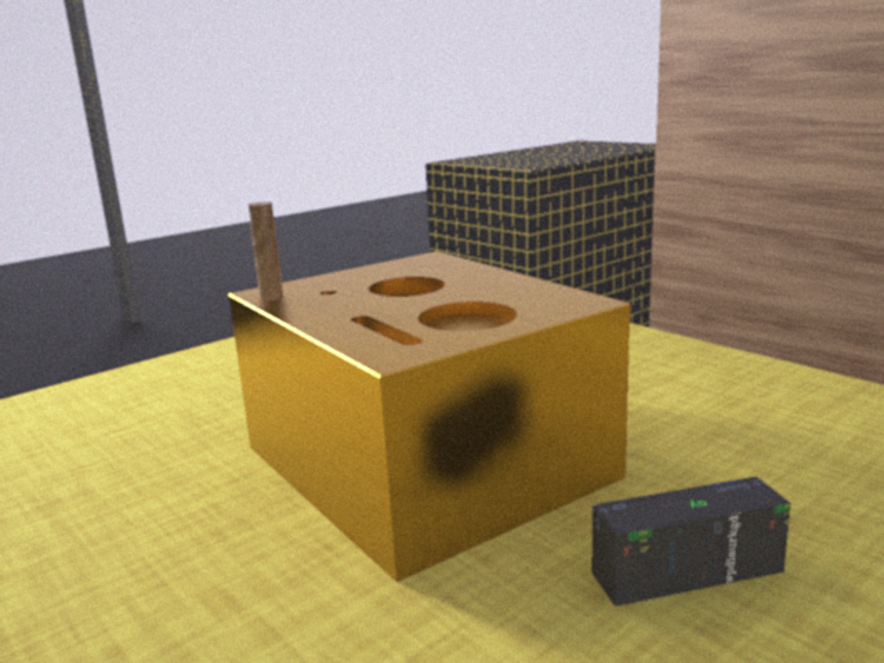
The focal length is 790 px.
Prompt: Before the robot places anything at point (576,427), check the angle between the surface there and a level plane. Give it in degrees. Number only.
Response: 90

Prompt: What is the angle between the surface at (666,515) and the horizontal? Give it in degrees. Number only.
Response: 2

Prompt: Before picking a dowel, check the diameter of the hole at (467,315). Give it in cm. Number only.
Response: 4

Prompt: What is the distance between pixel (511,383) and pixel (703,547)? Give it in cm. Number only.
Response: 8

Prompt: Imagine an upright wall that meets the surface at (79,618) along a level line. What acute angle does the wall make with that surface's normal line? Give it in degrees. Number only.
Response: 0

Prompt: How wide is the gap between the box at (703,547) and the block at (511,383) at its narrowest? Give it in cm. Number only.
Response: 4

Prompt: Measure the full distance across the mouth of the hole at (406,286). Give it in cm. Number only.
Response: 3

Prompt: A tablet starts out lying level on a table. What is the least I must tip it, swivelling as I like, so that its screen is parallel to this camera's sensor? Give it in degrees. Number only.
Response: 72

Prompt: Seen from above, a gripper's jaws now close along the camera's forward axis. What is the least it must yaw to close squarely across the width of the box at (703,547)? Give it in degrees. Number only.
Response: 13

